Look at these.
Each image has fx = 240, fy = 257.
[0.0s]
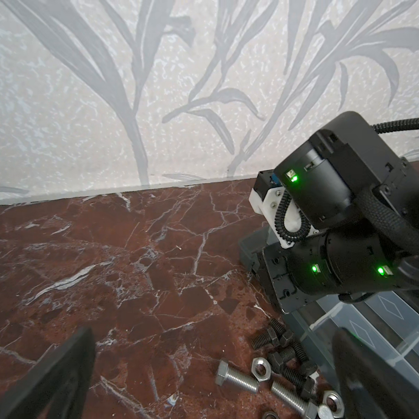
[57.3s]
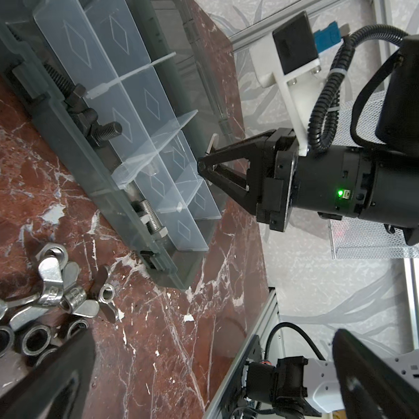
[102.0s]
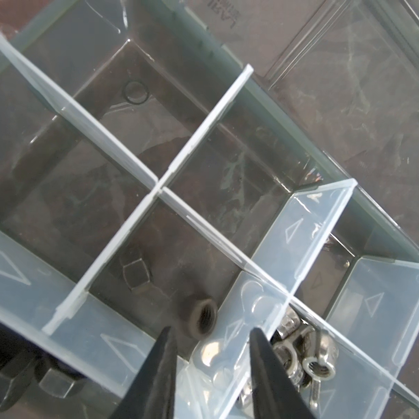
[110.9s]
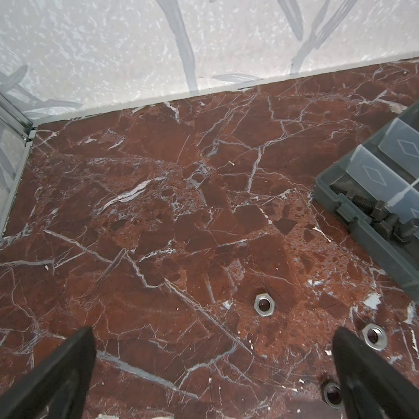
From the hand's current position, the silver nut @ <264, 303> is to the right.
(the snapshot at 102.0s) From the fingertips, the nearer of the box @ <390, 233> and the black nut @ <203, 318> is the black nut.
